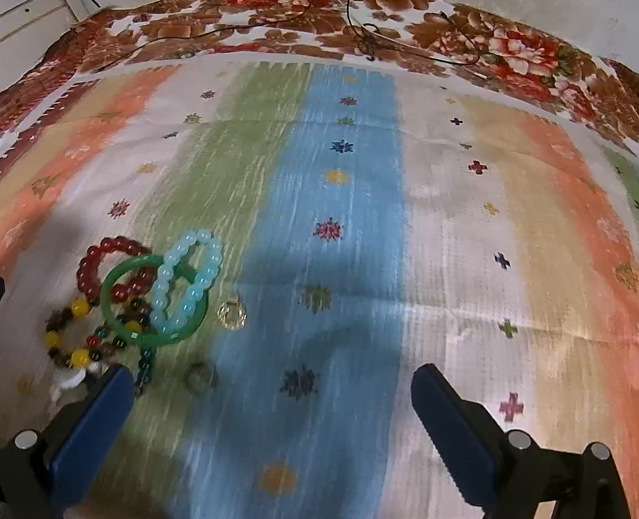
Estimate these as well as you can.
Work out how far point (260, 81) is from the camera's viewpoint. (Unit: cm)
43.3
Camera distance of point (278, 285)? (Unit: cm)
23.3
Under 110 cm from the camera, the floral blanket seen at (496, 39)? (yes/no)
yes
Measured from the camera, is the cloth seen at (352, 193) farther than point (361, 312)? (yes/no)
yes
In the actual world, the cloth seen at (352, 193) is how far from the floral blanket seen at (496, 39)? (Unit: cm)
64.3
